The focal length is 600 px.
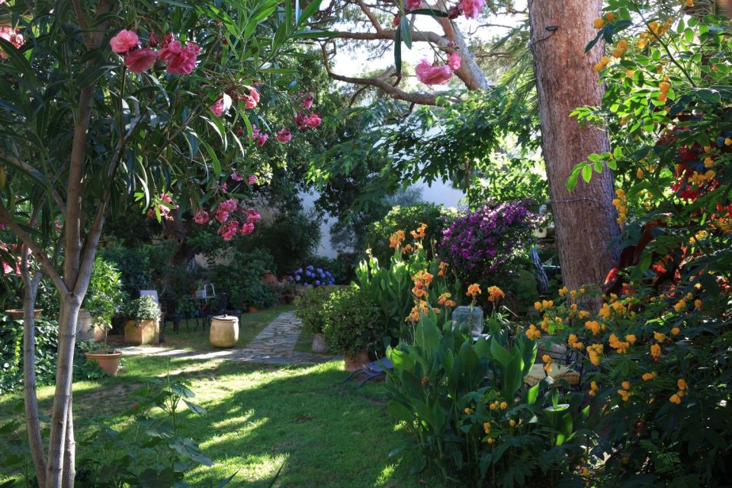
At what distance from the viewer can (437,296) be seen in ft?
19.1

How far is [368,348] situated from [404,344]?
2404 millimetres

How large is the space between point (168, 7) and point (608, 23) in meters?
1.51

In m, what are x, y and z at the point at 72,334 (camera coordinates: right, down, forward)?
(-0.93, 0.29, 1.92)

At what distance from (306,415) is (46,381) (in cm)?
262

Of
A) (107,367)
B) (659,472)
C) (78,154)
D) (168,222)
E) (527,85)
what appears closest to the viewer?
(78,154)

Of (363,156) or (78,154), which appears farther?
(363,156)

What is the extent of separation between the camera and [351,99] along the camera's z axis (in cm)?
1341

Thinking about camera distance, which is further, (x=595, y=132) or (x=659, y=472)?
(x=595, y=132)

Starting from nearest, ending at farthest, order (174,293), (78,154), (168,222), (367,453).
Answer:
(78,154) < (367,453) < (174,293) < (168,222)

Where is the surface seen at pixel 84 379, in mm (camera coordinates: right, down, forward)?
(-2785, 1338, 5977)

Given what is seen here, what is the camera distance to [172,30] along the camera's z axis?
186 centimetres

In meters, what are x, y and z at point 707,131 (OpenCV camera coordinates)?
(1.15, -0.38, 2.03)

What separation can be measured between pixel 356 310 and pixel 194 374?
190 cm

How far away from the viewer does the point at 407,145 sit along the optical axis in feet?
23.1

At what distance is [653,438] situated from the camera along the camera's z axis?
2.20m

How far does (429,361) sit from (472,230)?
3.65 m

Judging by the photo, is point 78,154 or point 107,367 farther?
point 107,367

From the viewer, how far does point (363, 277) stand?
683cm

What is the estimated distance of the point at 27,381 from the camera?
213 centimetres

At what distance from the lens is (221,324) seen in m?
8.06

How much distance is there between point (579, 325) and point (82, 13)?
6.98ft

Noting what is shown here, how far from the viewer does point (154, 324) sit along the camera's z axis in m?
8.44
